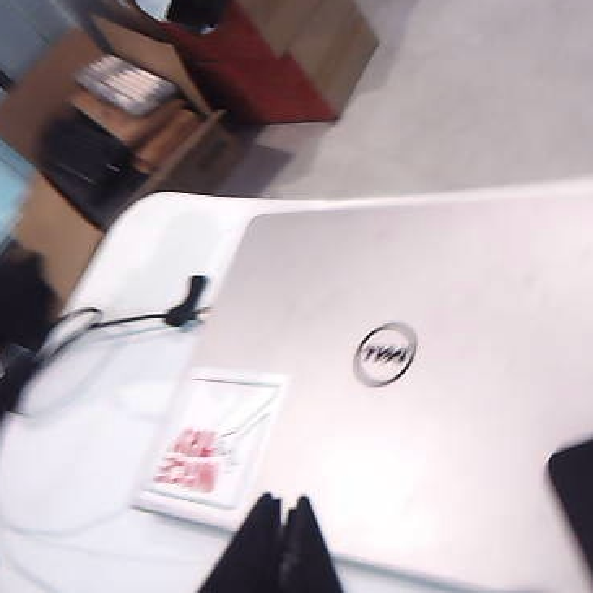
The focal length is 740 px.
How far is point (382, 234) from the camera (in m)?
0.490
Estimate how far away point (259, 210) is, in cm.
61.4
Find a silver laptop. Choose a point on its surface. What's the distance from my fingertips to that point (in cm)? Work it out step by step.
Where the fingertips would meet: pixel (288, 527), depth ~ 9.6 cm
Silver laptop: pixel (421, 348), depth ~ 42.1 cm
Forward = object depth - fingertip depth = 42.1 - 9.6 = 32.5 cm
Right of the fingertips ~ 4.6 cm
Down from the fingertips ~ 2.5 cm
Total distance = sqrt(forward**2 + right**2 + down**2) = sqrt(32.5**2 + 4.6**2 + 2.5**2) = 32.9 cm
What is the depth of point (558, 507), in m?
0.318
